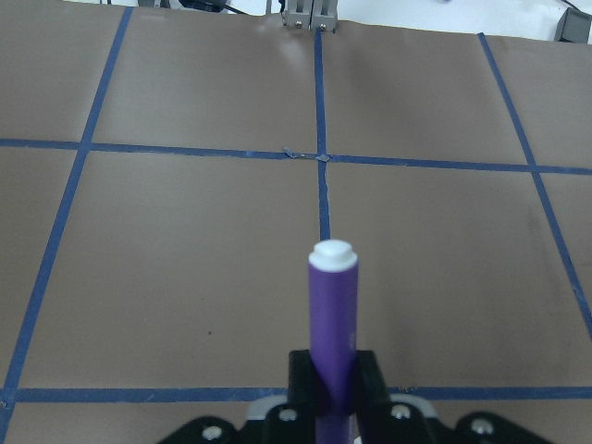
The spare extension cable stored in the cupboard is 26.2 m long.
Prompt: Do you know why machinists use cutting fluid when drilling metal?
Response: It cools and lubricates the drill bit so that it cuts better and lasts longer.

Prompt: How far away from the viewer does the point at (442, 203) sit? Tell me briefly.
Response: That's 0.447 m.

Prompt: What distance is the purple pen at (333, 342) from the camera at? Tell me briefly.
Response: Looks like 0.138 m.

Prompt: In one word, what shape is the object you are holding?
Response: Cylinder

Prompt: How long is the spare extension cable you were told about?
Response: 26.2 m long

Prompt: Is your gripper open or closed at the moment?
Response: It is closed around a purple object.

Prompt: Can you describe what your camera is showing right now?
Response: I see a purple cylinder with a white tip held upright in my gripper, above a brownish surface marked into a grid with blue lines.

